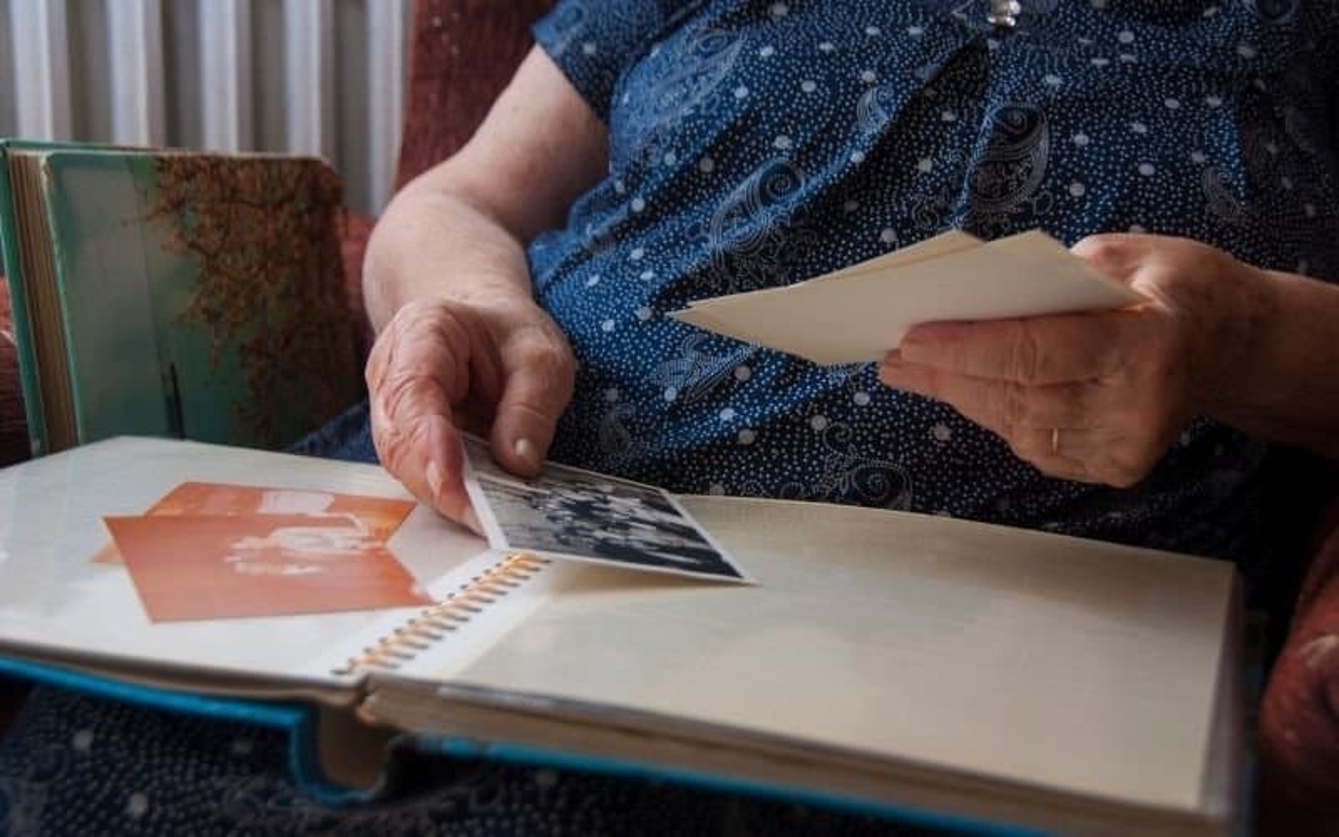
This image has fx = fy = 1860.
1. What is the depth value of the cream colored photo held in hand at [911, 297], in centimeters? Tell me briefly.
That's 50.3 cm.
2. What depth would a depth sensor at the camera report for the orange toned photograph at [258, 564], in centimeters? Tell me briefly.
51.8 cm, roughly.
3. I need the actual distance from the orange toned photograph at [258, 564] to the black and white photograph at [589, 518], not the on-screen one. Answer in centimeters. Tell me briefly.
I get 10.3 cm.
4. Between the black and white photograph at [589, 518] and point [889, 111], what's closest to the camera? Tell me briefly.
The black and white photograph at [589, 518] is closer to the camera.
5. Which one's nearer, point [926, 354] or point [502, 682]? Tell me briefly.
Point [502, 682] is in front.
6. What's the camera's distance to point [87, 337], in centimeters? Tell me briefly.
68.6 cm from the camera.
